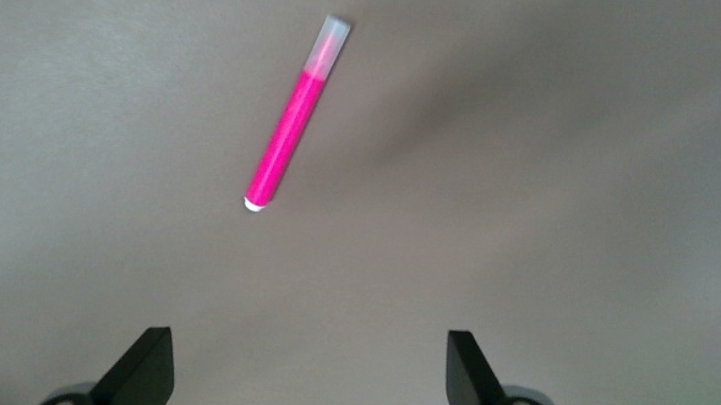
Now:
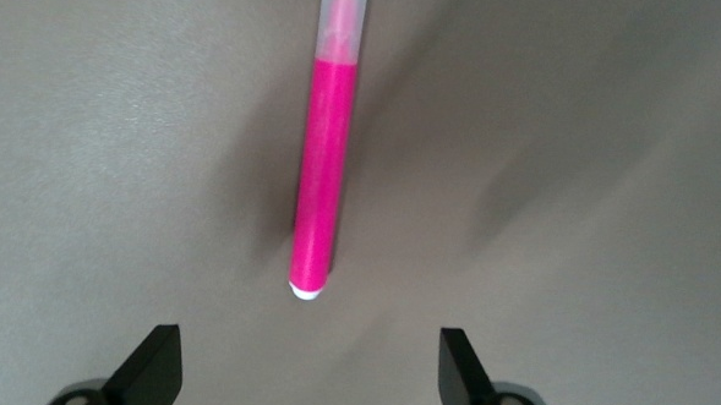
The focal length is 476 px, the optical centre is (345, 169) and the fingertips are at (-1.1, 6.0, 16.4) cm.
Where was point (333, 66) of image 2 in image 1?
[311, 77]
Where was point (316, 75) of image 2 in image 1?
[300, 79]
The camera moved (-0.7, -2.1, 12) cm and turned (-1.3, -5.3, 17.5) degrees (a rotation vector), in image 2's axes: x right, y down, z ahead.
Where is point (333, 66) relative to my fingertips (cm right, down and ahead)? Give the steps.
Match in image 1: (311, 77)
Lens distortion: small
Without the rotation = (311, 77) rotated by (1.3, 5.3, -17.5) degrees = (327, 74)
Disparity in y = 74 − 66 = 8 px, too small to triangulate
Estimated depth ≈ 16.5 cm
Right of the camera = (x − centre x) × depth ÷ focal length = (333 − 345) × 16.5 ÷ 476 = -0.4 cm
Down from the camera = (y − centre y) × depth ÷ focal length = (66 − 169) × 16.5 ÷ 476 = -3.6 cm
From the fingertips = (right, down, depth) − fingertips = (-0.4, -3.6, 16.5) − (-1.1, 6.0, 16.4) = (0.7, -9.6, 0.1) cm
Is that point where the fingertips would close? no
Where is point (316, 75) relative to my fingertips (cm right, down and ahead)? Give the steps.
Match in image 1: (300, 79)
Lens distortion: small
Without the rotation = (300, 79) rotated by (1.3, 5.3, -17.5) degrees = (317, 80)
Disparity in y = 80 − 75 = 5 px, too small to triangulate
Estimated depth ≈ 16.9 cm
Right of the camera = (x − centre x) × depth ÷ focal length = (316 − 345) × 16.9 ÷ 476 = -1.0 cm
Down from the camera = (y − centre y) × depth ÷ focal length = (75 − 169) × 16.9 ÷ 476 = -3.3 cm
From the fingertips = (right, down, depth) − fingertips = (-1.0, -3.3, 16.9) − (-1.1, 6.0, 16.4) = (0.1, -9.3, 0.5) cm
Is that point where the fingertips would close? no
